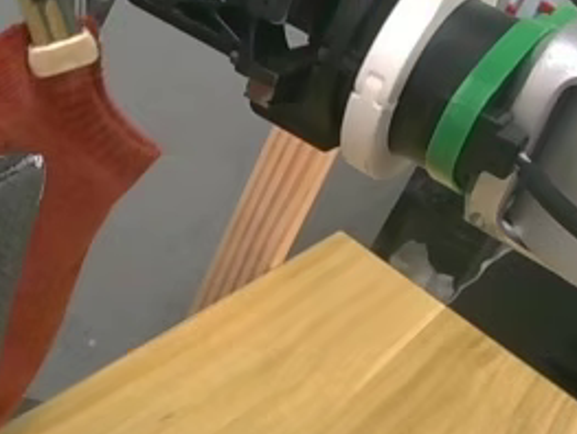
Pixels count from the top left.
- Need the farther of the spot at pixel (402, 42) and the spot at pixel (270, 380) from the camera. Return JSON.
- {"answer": "spot at pixel (270, 380)"}
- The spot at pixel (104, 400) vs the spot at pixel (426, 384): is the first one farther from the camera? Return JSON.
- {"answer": false}
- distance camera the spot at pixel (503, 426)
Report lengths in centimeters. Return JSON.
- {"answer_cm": 51.3}
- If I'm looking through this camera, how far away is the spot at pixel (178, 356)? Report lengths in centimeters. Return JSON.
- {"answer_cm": 49.6}
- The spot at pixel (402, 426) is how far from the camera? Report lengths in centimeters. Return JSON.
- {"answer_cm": 49.5}
